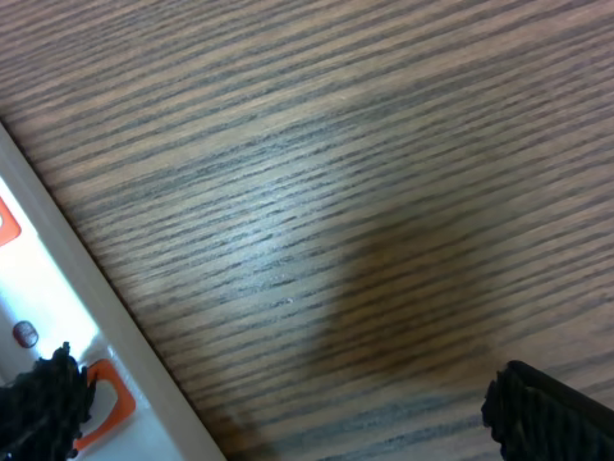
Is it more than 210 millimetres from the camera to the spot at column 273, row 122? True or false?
false
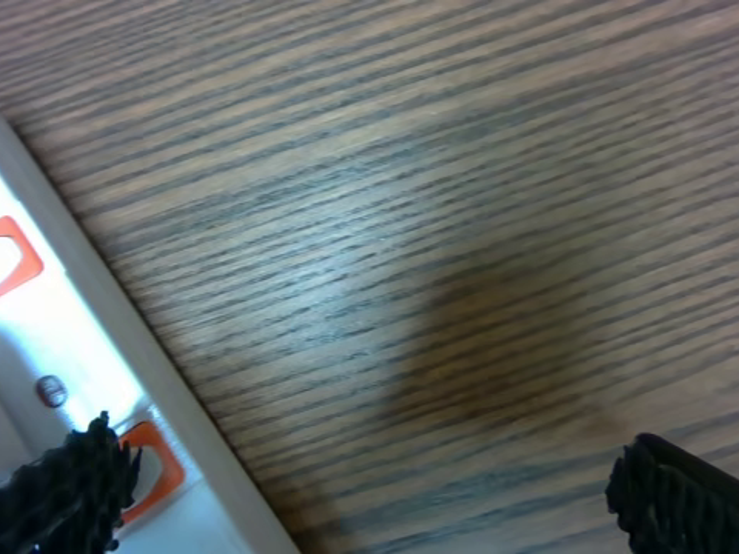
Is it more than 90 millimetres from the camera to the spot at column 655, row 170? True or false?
true
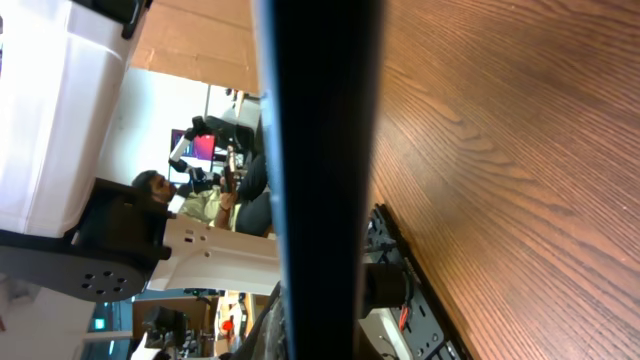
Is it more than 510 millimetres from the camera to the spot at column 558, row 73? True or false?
false
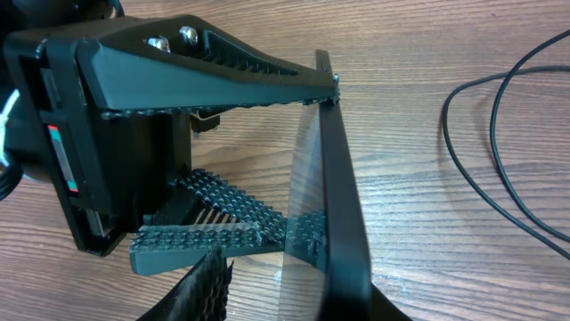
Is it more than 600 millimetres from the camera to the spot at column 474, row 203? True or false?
false
